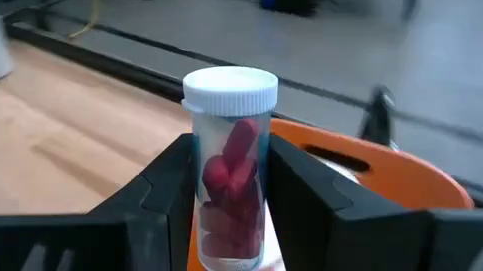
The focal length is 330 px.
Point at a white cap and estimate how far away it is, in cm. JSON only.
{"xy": [229, 91], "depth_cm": 8.5}
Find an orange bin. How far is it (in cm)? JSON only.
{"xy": [400, 176], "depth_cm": 20.8}
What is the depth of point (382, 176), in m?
0.215
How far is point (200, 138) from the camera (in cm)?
9.2
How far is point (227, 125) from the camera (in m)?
0.087
